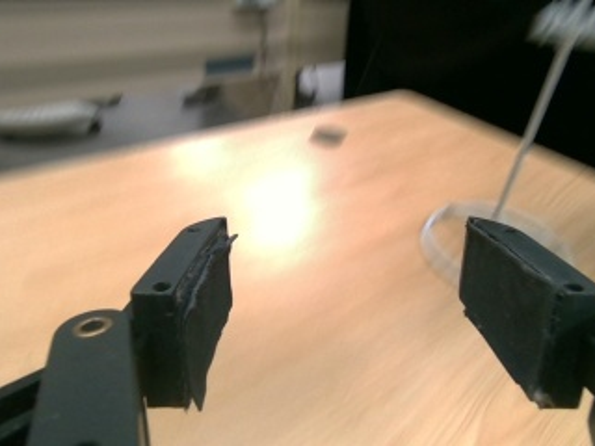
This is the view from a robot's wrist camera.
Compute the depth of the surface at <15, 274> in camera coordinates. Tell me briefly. Maybe 32.0 cm.
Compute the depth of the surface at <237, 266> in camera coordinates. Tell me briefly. Maybe 34.5 cm.
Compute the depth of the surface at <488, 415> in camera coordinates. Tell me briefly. Maybe 25.2 cm.
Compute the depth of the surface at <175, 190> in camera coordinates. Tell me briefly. Maybe 43.2 cm.
